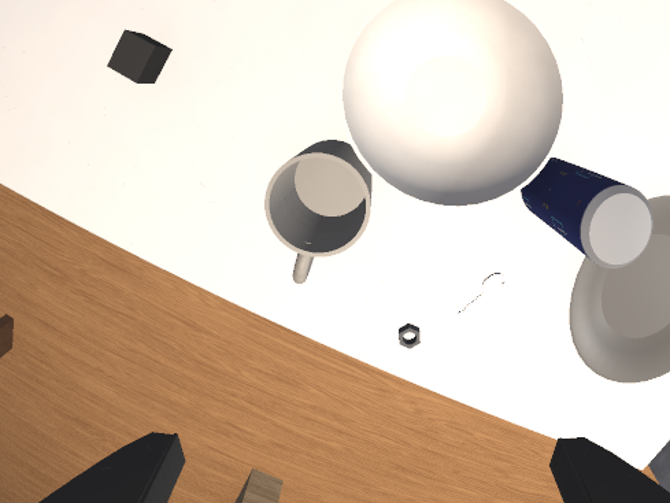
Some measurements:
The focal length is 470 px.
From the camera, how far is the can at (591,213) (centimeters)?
24.2 cm
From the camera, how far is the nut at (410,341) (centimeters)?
41.9 cm
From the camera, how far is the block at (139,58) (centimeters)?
33.0 cm
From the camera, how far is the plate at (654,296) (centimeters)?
38.4 cm
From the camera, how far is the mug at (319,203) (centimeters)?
38.7 cm
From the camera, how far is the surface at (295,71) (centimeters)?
35.8 cm
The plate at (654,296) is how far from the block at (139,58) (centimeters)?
51.6 cm
